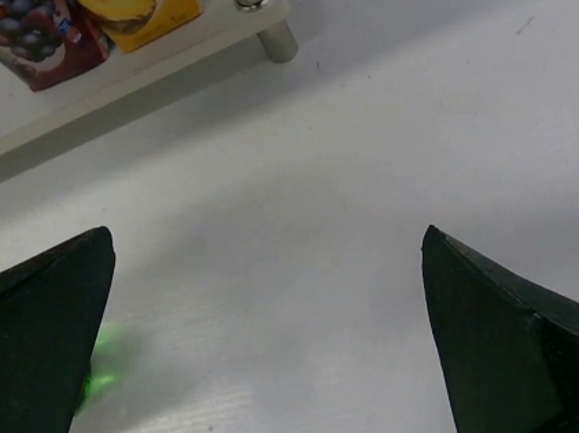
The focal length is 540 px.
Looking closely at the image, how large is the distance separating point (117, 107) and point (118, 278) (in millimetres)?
158

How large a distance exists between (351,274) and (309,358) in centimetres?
5.7

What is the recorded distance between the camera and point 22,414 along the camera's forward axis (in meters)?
0.102

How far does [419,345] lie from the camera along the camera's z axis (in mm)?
317

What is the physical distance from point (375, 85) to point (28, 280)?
0.326m

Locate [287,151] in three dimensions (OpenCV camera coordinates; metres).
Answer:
(-0.002, -0.048, 0.394)

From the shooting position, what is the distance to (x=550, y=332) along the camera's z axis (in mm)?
81

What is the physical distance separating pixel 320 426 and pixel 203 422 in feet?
0.246

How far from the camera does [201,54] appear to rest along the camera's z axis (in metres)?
0.382

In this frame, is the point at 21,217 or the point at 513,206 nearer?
the point at 513,206

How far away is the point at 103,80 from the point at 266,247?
174 mm

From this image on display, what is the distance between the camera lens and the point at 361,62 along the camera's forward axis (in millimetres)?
401

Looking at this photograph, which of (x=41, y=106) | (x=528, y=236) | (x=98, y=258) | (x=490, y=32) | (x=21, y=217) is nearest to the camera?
(x=98, y=258)

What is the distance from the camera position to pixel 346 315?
0.337m

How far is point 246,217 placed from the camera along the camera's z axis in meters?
0.386

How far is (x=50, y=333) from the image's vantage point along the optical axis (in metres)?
0.112

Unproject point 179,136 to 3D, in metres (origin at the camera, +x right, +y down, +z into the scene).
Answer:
(-0.089, -0.065, 0.433)

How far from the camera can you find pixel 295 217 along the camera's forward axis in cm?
37.3

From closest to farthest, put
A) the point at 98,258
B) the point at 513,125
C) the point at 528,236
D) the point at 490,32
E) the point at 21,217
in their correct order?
the point at 98,258 → the point at 528,236 → the point at 513,125 → the point at 490,32 → the point at 21,217

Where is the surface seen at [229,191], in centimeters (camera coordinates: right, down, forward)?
(-4.4, -1.9, 39.8)

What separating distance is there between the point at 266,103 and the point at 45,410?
0.332m

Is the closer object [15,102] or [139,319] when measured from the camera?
[139,319]

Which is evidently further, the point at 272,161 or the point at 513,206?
the point at 272,161
